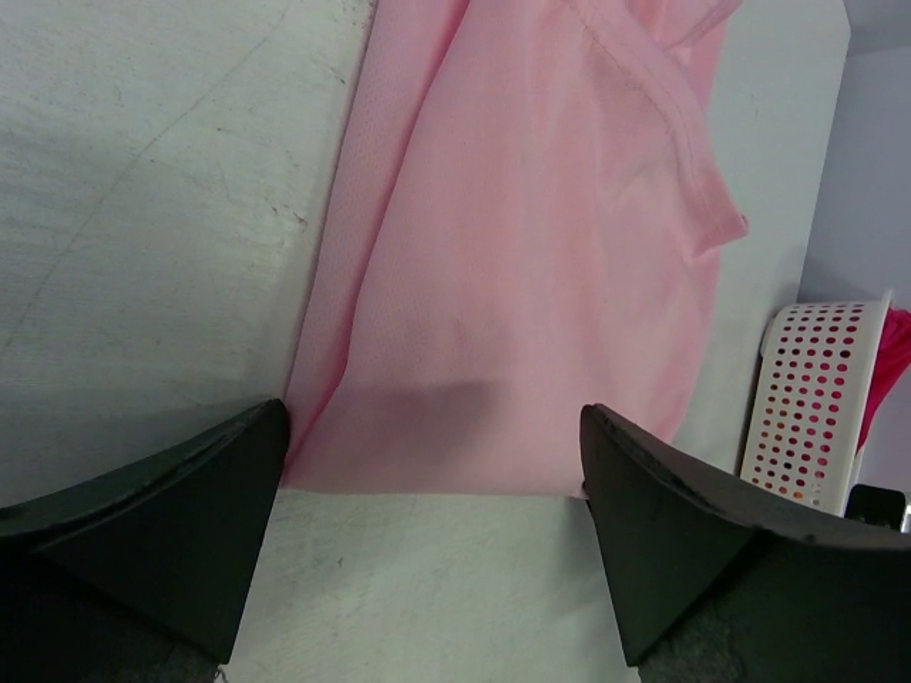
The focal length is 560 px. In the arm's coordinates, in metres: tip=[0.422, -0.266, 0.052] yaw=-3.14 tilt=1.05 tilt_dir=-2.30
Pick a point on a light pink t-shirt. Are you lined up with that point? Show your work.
Light pink t-shirt: at (525, 256)
Spot straight below the gripper: (391, 400)
Offset right in the picture ~ 0.054 m
Offset up in the picture ~ 0.040 m
Picture right, in the arm's axes = (cos(yaw), sin(yaw)) = (cos(-3.14), sin(-3.14)) = (-1.000, -0.002)
Picture up, in the arm's axes = (-sin(yaw), cos(yaw)) = (0.002, -1.000)
Move = offset right * picture right + offset up * picture up = 0.054 * (-1.000, -0.002) + 0.040 * (0.002, -1.000) = (-0.054, -0.040) m
Target = tip + move = (0.422, -0.266) + (-0.054, -0.040) = (0.368, -0.306) m
Distance to move = sqrt((-0.054)**2 + (-0.040)**2) = 0.067 m
Lined up (within 0.02 m)? 0.067 >= 0.02, so no
